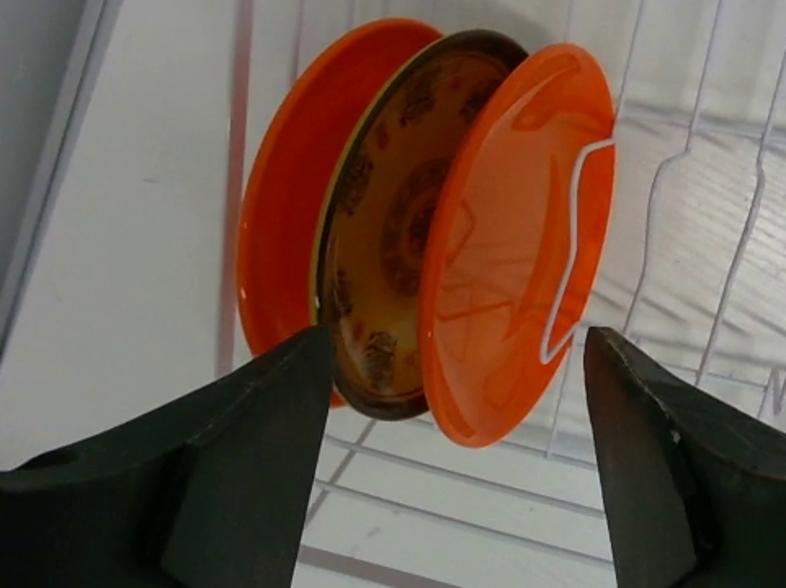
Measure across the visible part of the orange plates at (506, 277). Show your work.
Actual span ≈ 13.9 cm
Edge pixels: (460, 445), (570, 45)
Apparent span = √((570 − 460)² + (445 − 45)²) = 415 px
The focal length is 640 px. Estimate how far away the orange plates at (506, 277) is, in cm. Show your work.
Distance = focal length × actual span / apparent span = 640 × 13.9 / 415 = 21.4 cm
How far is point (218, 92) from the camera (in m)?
0.335
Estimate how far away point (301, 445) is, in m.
0.126
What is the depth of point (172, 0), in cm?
32.8
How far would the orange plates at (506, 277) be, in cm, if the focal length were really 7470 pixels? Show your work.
Distance = focal length × actual span / apparent span = 7470 × 13.9 / 415 = 250.2 cm
